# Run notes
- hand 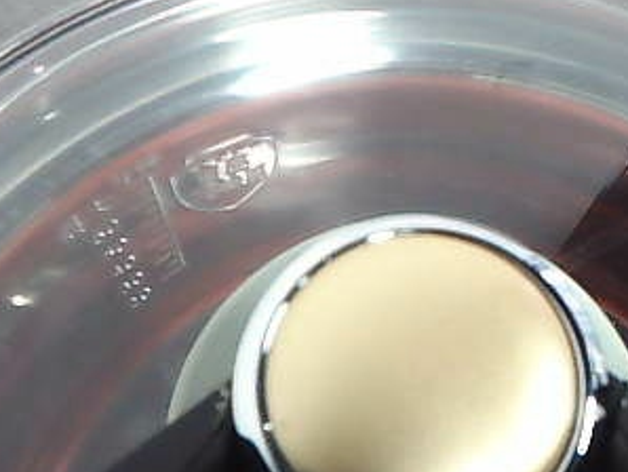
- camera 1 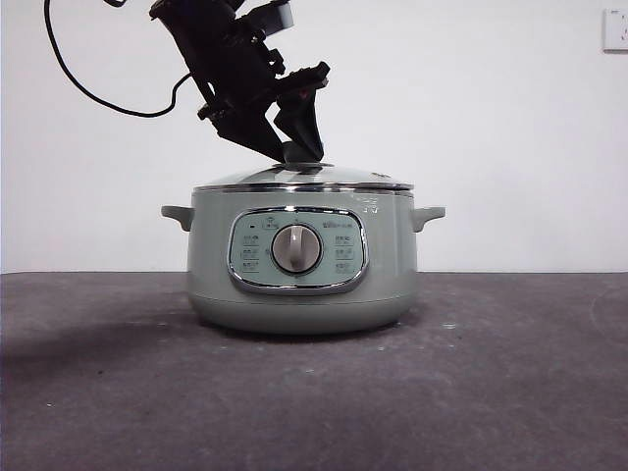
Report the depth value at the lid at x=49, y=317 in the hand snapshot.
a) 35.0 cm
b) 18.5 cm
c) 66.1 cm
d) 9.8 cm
b
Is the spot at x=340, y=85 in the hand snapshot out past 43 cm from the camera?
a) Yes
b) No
b
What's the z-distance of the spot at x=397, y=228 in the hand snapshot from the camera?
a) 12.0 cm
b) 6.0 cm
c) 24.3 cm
a
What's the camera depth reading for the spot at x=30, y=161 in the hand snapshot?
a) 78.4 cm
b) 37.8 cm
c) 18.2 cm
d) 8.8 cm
c
